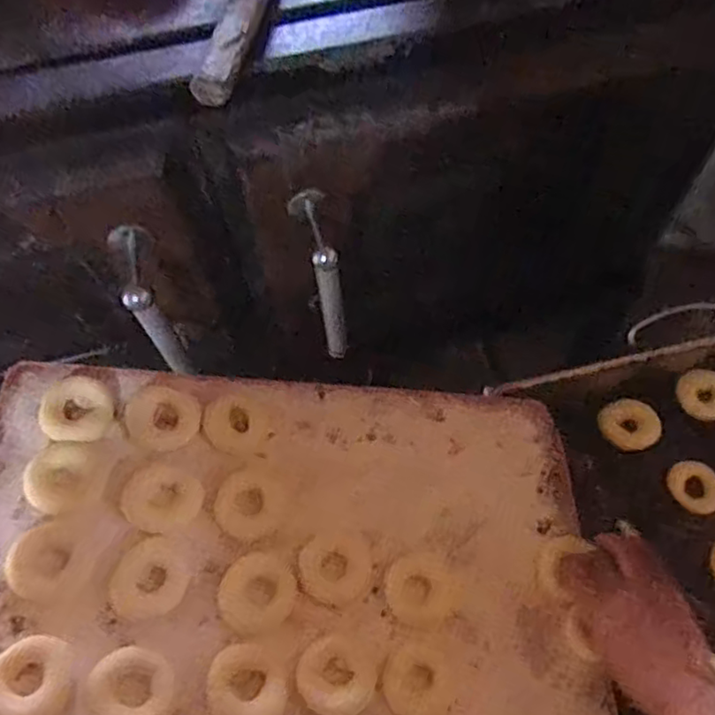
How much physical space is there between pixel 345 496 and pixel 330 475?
0.083 ft

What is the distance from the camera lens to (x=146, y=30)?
0.599 m

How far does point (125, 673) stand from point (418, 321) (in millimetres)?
593

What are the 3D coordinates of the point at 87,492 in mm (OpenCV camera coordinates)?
(-238, 120, 585)

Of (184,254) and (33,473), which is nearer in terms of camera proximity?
(33,473)

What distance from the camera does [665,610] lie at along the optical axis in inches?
21.17

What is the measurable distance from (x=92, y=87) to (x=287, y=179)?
0.625 ft

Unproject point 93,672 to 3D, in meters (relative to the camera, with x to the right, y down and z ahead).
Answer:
(-0.207, 0.248, 0.514)

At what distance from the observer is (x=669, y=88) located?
74.8 cm

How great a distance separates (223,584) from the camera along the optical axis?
571 millimetres

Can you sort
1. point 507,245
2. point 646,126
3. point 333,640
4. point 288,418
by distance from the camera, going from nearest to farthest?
point 333,640, point 288,418, point 646,126, point 507,245

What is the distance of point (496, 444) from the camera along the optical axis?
0.704 m

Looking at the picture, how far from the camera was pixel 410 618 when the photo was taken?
0.590 meters

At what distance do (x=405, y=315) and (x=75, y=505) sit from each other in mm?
515

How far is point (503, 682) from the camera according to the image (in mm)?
580

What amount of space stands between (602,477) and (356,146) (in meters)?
0.478

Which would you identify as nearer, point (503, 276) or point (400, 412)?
point (400, 412)

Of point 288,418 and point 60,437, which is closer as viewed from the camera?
point 60,437

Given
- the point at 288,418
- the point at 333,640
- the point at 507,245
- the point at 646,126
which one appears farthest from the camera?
the point at 507,245

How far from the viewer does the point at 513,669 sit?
0.590 meters

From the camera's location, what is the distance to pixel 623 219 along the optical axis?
86.7 centimetres

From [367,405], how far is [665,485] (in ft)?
1.251

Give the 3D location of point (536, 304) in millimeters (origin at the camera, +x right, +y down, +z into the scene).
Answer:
(259, -76, 946)
